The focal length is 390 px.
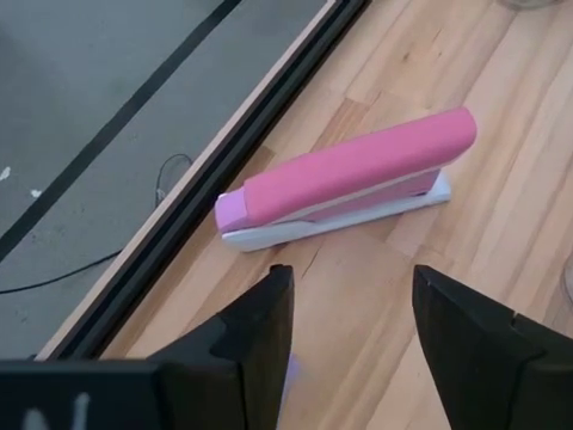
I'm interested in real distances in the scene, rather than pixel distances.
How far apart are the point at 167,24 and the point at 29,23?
663 millimetres

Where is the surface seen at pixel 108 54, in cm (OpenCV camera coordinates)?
(-72.8, -66.0, 165.6)

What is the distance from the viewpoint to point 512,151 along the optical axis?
0.945 feet

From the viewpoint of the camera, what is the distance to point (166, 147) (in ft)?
4.635

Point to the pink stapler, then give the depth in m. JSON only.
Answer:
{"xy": [346, 177], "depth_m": 0.230}

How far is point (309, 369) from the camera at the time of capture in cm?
25.2

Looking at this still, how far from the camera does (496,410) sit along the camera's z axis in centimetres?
6.2

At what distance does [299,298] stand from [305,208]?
2.70 inches

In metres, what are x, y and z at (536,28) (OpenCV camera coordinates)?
(0.228, -0.171, 0.331)

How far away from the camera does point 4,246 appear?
137.4cm

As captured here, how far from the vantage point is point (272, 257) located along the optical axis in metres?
0.288

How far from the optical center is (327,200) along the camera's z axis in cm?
24.0

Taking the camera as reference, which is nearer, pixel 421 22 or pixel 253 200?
pixel 253 200

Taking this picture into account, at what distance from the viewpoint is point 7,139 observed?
5.127 feet

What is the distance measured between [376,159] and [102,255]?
49.35 inches

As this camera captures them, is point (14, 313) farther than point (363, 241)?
Yes

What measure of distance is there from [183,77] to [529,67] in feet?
4.649

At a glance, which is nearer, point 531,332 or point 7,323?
point 531,332
